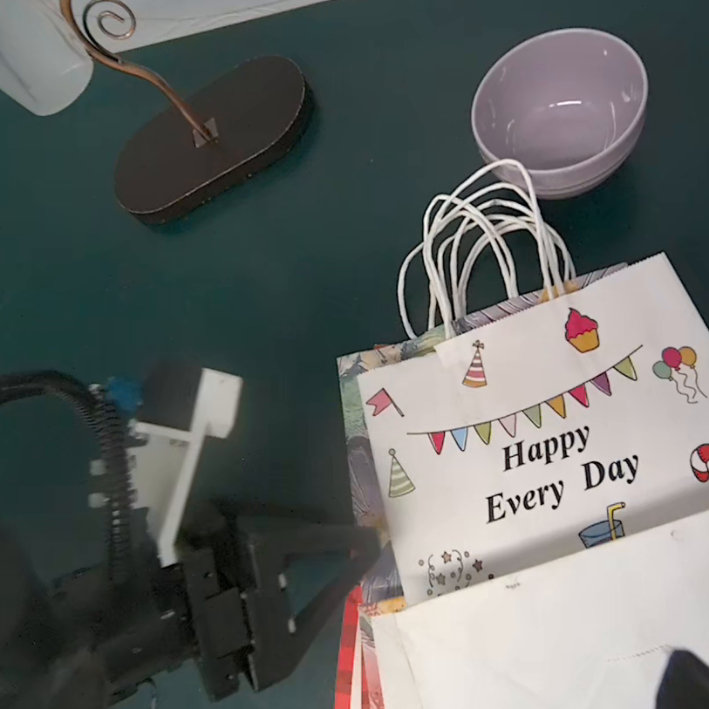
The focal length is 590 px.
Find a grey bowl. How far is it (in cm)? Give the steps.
Position in the image: (558, 107)
Endpoints: (495, 63), (630, 150)
Size in the image = sqrt((630 - 495)**2 + (150 - 63)**2) = 161 px
True size ~ 11.5 cm
Depth = focal length * true size / size in the image = 590 * 11.5 / 161 = 42.1 cm
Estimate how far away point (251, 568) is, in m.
0.261
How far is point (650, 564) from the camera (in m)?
0.283
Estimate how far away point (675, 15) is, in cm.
45.5
